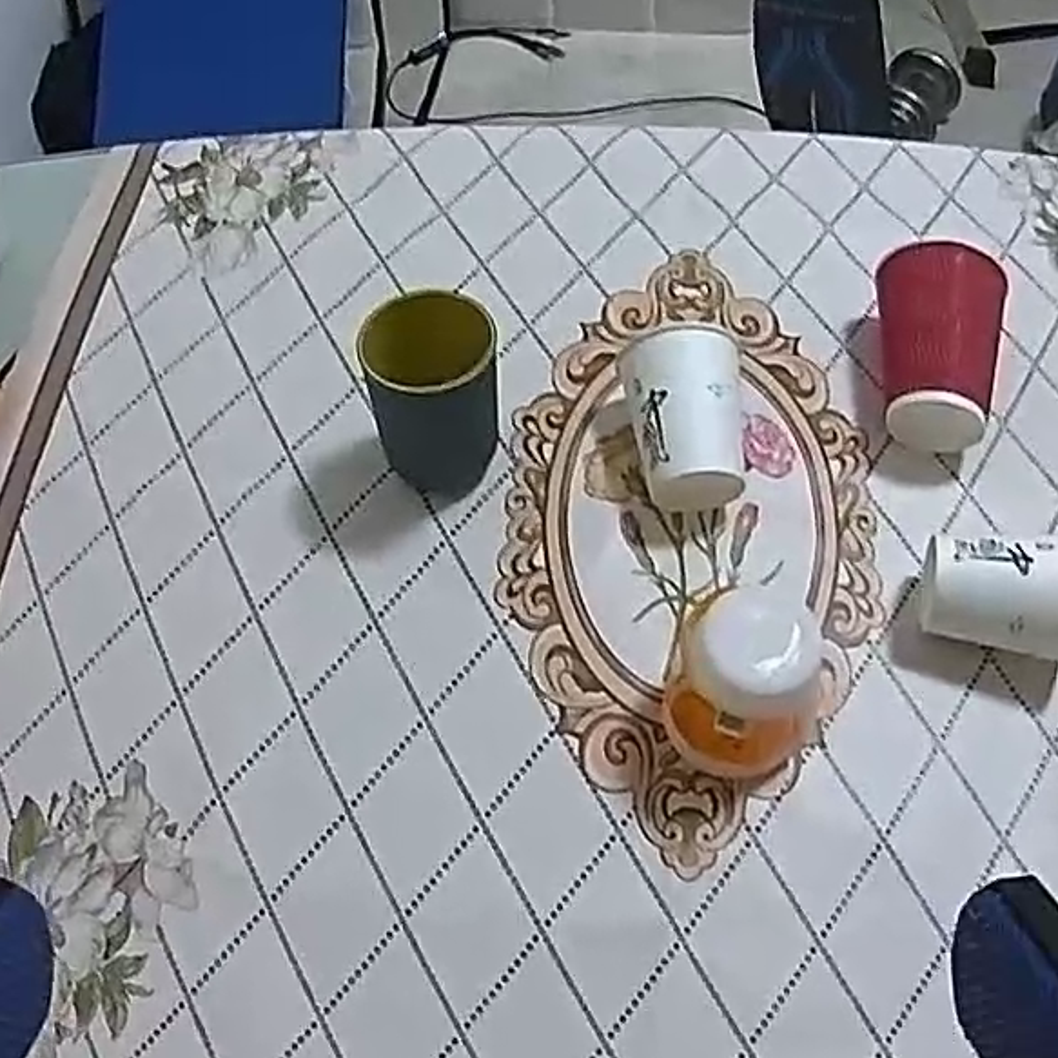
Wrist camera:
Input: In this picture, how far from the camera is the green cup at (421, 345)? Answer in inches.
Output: 23.7 in
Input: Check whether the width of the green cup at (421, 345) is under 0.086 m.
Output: yes
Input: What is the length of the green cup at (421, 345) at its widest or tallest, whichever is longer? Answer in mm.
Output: 115 mm
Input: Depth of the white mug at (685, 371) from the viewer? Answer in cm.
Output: 60.7 cm
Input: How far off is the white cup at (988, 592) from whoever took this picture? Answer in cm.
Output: 54.3 cm
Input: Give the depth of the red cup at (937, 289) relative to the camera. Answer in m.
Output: 0.622 m
